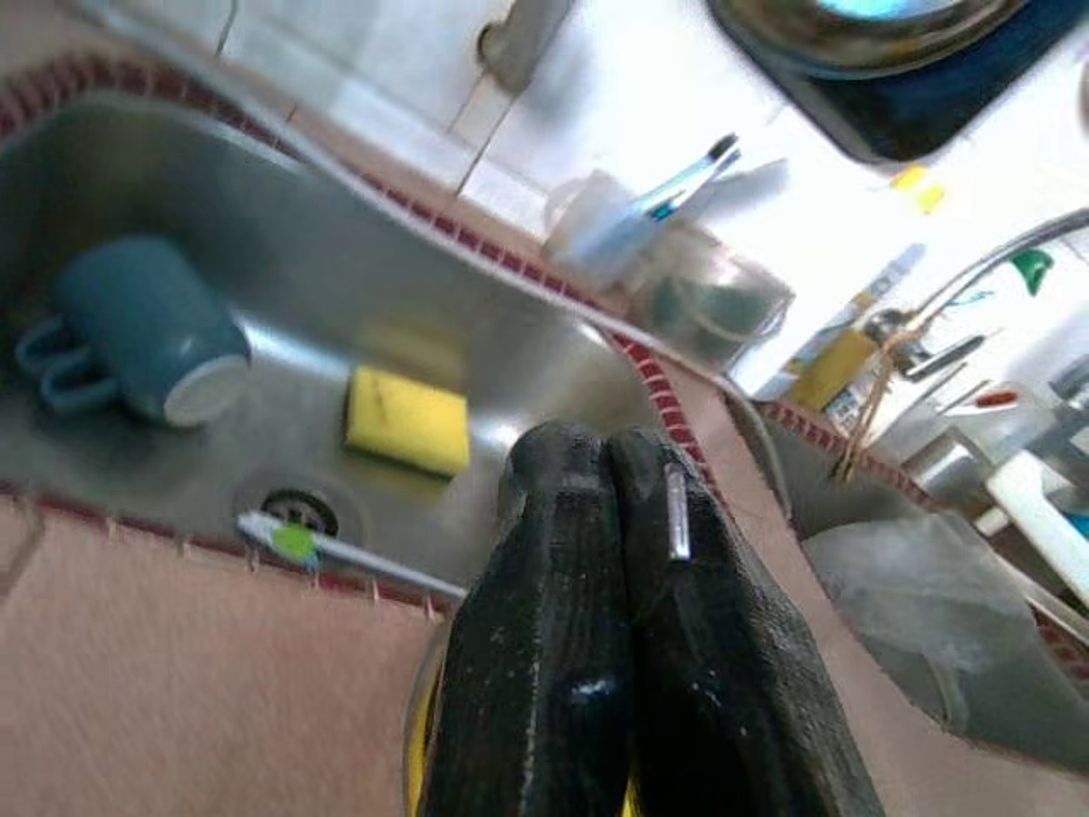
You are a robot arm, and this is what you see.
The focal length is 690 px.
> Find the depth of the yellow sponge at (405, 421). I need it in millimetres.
528
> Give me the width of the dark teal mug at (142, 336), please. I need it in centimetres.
10.9
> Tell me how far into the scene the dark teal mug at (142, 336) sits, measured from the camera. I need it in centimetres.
38.9
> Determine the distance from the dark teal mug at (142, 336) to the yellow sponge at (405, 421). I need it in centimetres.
19.2
